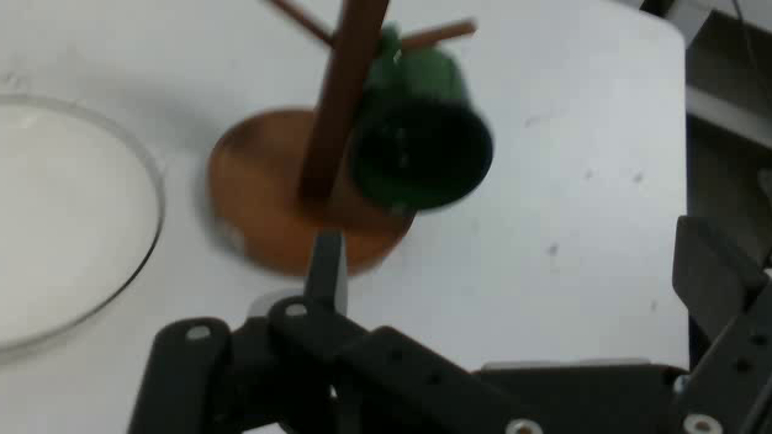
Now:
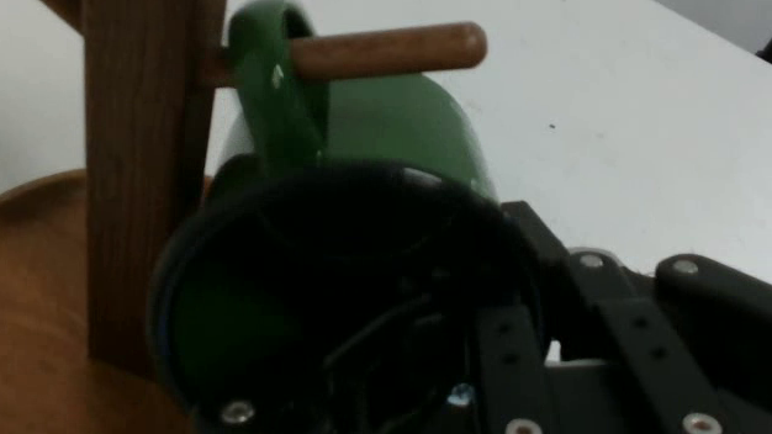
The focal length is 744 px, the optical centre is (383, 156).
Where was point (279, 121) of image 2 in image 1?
[404, 77]
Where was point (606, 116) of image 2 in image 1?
[482, 49]
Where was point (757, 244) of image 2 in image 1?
[573, 107]
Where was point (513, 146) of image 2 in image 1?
hidden
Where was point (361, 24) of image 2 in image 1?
[331, 16]
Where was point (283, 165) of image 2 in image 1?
[410, 92]
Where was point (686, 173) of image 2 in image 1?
[531, 75]
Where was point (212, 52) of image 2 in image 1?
[369, 57]
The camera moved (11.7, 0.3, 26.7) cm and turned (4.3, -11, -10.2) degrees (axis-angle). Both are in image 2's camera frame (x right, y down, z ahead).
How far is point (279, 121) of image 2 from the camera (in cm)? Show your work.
In image 1: (404, 77)
Lens distortion: small
With the camera's turn undone = (404, 77) rotated by (-4.3, 11, 10.2) degrees = (557, 150)
Parallax in x = 557 - 279 = 278 px
Pixels from centre = 557 - 383 = 174 px
Depth = (focal length * move right - pixels from centre * move ahead) / parallax = (744 * 11.7 - 174 * 26.7) / 278 = (8704.8 - 4645.8) / 278 = 4059 / 278 = 14.6 cm
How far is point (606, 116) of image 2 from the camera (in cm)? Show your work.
In image 1: (482, 49)
Lens distortion: small
With the camera's turn undone = (482, 49) rotated by (-4.3, 11, 10.2) degrees = (645, 135)
Parallax in x = 645 - 606 = 39 px
Pixels from centre = 645 - 383 = 262 px
Depth = (focal length * move right - pixels from centre * move ahead) / parallax = (744 * 11.7 - 262 * 26.7) / 39 = (8704.8 - 6995.4) / 39 = 1709.4 / 39 = 43.8 cm
